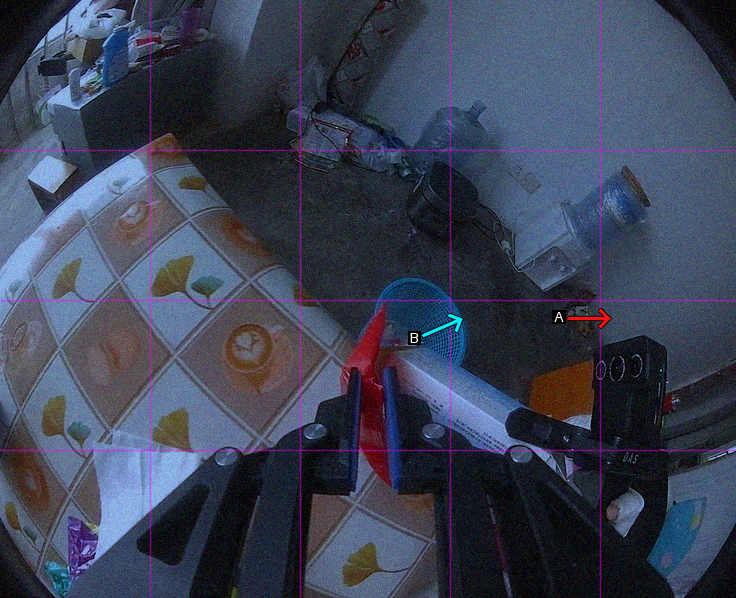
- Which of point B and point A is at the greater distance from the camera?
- point A
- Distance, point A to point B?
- 1506 millimetres
